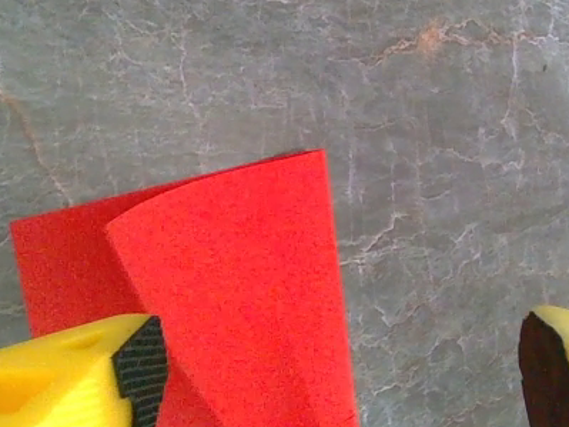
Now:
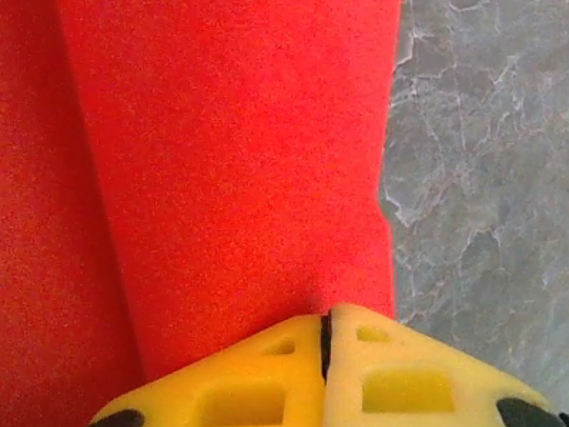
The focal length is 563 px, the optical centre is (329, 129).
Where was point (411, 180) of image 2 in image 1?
[392, 298]
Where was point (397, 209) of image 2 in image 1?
[382, 315]
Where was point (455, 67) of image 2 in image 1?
[424, 233]
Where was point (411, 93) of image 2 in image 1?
[392, 248]
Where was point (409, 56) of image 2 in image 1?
[391, 227]
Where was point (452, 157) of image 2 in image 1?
[422, 287]
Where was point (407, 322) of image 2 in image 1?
[389, 388]
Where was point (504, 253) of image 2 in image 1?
[468, 356]
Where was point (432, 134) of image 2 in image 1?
[407, 272]
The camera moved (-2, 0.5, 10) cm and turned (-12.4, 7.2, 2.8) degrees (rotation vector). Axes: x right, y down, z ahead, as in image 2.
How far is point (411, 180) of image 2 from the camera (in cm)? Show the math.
Match in image 1: (392, 298)
Lens distortion: small
Corrected for the turn = (392, 298) rotated by (12.4, -7.2, -2.8) degrees = (325, 169)
Parallax in x = 325 − 411 = -86 px
Pixels from centre = 325 − 329 = -4 px
Depth = (focal length × move right − pixels from centre × move ahead) / parallax = (563 × (-2) − (-4) × 10) / (-86) = (-1126 − (-40)) / (-86) = -1086 / (-86) = 12.6 cm
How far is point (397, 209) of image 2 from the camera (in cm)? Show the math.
Match in image 1: (382, 315)
Lens distortion: small
Corrected for the turn = (382, 315) rotated by (12.4, -7.2, -2.8) degrees = (316, 185)
Parallax in x = 316 − 397 = -81 px
Pixels from centre = 316 − 329 = -13 px
Depth = (focal length × move right − pixels from centre × move ahead) / parallax = (563 × (-2) − (-13) × 10) / (-81) = (-1126 − (-130)) / (-81) = -996 / (-81) = 12.3 cm
